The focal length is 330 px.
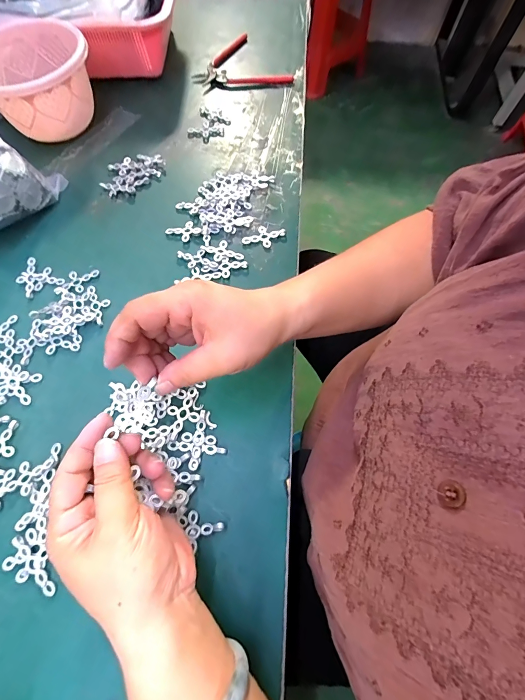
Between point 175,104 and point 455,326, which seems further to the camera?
point 175,104

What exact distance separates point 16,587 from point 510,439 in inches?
13.24

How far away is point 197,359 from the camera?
0.721 feet

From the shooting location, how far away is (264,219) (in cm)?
38.4

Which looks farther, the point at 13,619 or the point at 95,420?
the point at 13,619

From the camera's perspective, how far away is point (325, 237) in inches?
48.92

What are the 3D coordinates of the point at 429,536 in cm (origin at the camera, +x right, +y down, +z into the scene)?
(8.2, 9.2, 17.3)

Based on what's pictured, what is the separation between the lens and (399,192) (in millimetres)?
1411

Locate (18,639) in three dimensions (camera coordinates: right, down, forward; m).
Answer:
(-0.174, 0.206, 0.233)

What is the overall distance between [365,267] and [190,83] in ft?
1.459

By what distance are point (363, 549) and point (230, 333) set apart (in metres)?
0.148

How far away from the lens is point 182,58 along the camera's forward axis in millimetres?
519

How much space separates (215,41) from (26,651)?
0.794 m

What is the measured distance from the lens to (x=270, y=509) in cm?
26.9

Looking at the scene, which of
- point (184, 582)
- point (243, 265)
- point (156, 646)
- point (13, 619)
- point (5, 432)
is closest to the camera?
point (156, 646)

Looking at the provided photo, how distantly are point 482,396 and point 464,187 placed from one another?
0.686ft

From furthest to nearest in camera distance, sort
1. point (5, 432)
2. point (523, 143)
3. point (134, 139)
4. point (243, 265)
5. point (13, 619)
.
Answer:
point (523, 143), point (134, 139), point (243, 265), point (5, 432), point (13, 619)

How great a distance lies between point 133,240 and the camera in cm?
37.3

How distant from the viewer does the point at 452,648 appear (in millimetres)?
145

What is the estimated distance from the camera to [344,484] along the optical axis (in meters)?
0.257

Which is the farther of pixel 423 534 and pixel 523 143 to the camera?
pixel 523 143

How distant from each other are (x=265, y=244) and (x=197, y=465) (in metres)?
0.242

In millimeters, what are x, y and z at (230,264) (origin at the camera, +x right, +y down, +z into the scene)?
(-35, -93, 356)
